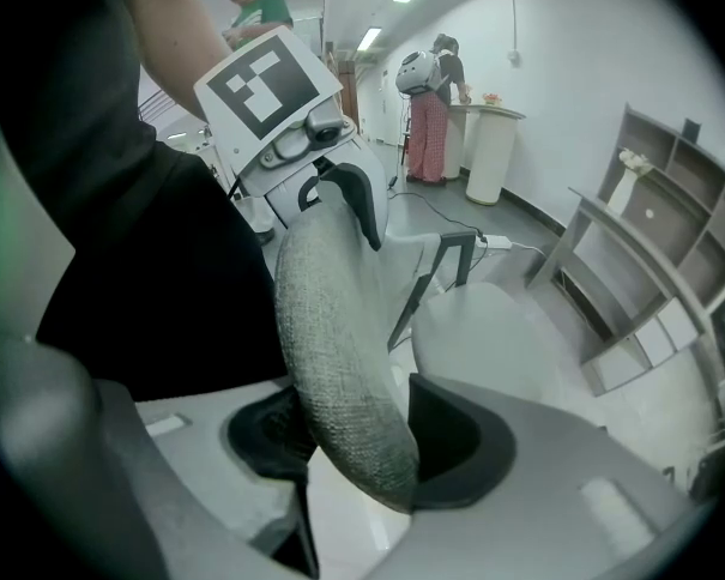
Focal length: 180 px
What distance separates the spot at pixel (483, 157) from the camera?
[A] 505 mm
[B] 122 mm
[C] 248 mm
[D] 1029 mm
[D] 1029 mm
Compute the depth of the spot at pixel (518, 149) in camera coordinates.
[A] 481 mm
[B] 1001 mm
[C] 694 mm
[B] 1001 mm
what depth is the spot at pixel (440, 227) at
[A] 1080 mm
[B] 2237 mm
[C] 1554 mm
[A] 1080 mm
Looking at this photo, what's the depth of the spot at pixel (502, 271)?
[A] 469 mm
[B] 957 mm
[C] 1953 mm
[B] 957 mm
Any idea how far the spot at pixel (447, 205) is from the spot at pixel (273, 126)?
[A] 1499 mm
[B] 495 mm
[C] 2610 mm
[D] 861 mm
[A] 1499 mm
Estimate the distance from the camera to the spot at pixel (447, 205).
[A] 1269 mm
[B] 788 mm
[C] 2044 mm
[A] 1269 mm
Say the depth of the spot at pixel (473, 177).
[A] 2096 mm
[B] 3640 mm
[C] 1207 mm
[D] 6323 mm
[C] 1207 mm
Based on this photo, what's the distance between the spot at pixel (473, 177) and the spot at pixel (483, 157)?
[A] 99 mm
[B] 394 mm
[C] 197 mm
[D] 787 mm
[C] 197 mm
